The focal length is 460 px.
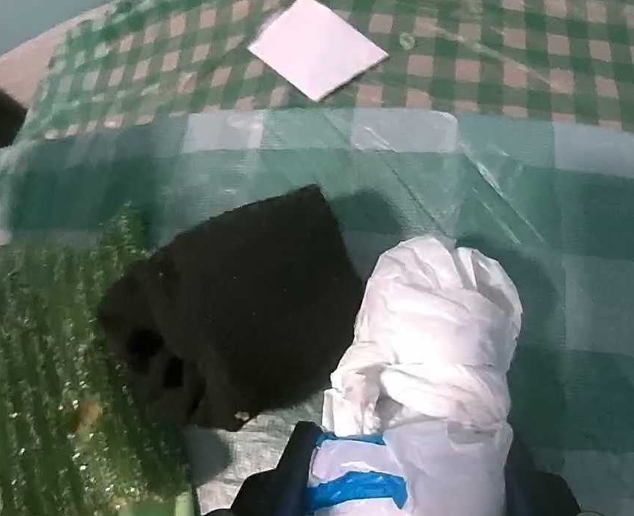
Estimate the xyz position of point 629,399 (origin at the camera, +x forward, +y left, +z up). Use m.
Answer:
(0.104, -0.089, -0.039)

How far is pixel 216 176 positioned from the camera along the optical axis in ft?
0.535

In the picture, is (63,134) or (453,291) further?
(63,134)

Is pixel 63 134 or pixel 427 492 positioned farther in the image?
pixel 63 134

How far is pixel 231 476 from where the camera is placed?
0.132 metres

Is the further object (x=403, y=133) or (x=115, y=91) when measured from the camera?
(x=115, y=91)

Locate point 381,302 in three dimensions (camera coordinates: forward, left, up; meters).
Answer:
(0.110, -0.016, -0.011)

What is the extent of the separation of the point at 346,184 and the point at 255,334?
2.58 inches

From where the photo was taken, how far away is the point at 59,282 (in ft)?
0.470

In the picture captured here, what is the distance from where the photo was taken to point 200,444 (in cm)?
13.7

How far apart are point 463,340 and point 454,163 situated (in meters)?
0.065

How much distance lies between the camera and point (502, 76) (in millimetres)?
511

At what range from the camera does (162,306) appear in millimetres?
97

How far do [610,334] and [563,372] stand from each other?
0.019 m

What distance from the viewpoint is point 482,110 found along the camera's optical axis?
1.652 feet

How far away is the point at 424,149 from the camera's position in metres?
0.143

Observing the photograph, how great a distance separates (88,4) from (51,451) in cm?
90.3
